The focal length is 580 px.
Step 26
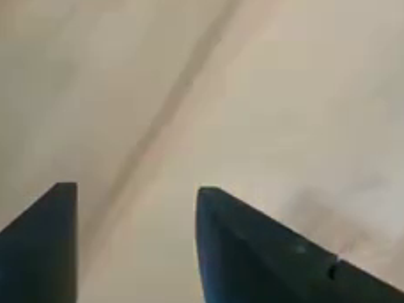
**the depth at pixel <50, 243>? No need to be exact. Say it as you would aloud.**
eight centimetres

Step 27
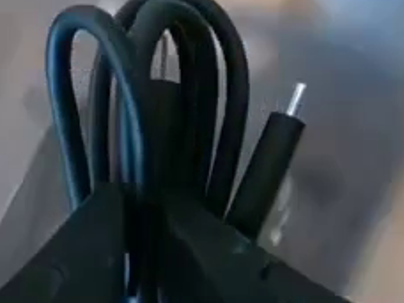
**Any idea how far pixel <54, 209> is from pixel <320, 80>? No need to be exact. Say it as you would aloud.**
twelve centimetres

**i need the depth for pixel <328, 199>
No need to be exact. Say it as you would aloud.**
twenty-one centimetres

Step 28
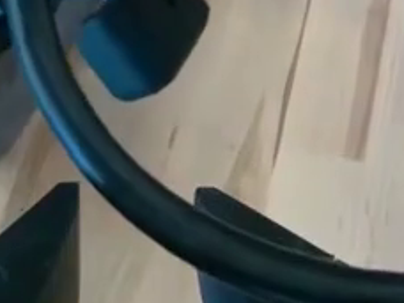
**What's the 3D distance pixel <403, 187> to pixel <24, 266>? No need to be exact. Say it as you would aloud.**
twenty-eight centimetres

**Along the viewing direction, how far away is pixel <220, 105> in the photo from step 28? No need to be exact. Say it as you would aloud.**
thirty-three centimetres

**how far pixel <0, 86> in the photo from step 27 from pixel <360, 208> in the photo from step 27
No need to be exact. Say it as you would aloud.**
sixteen centimetres

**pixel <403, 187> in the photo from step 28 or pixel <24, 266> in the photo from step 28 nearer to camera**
pixel <24, 266> in the photo from step 28

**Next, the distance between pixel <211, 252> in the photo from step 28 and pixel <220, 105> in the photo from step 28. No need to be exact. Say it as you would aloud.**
twenty-seven centimetres

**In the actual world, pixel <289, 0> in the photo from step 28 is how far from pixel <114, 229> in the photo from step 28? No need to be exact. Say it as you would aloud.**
seventeen centimetres

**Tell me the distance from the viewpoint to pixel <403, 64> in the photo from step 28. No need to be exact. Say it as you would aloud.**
thirty-five centimetres

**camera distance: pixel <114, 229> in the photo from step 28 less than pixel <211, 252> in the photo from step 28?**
no

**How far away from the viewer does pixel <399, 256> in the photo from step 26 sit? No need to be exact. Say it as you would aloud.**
twenty-four centimetres

